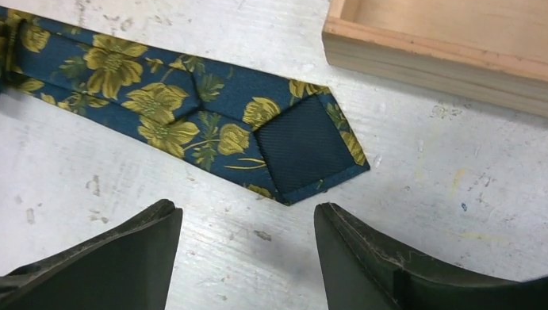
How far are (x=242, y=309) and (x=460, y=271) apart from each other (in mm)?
153

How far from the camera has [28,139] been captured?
0.792ft

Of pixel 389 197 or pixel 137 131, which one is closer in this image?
pixel 389 197

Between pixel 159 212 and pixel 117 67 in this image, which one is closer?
pixel 159 212

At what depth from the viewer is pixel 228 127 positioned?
7.87 inches

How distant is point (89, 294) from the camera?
64 mm

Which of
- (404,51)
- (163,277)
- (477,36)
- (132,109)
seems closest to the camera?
(163,277)

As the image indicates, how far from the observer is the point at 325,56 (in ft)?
0.66

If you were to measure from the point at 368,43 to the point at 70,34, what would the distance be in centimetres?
20.2

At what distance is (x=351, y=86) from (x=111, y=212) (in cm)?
17.3

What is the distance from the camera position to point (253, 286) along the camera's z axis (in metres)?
0.20

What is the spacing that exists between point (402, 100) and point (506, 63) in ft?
0.19

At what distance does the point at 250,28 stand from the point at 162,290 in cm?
15.8

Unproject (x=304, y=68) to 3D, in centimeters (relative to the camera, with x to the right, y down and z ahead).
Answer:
(1.8, -5.0, 20.2)

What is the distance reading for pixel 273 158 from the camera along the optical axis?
0.20 meters

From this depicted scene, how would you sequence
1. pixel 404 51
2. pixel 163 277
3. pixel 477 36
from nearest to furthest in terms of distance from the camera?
1. pixel 163 277
2. pixel 404 51
3. pixel 477 36

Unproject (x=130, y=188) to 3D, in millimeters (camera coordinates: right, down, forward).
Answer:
(-95, 22, 222)

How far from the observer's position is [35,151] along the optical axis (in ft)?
0.79

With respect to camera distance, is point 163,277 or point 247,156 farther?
point 247,156

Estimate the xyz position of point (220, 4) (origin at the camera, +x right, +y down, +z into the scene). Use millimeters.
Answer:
(-34, -94, 216)

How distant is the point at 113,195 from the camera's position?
0.734 ft

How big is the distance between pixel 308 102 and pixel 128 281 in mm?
139

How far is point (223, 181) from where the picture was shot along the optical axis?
8.21 inches
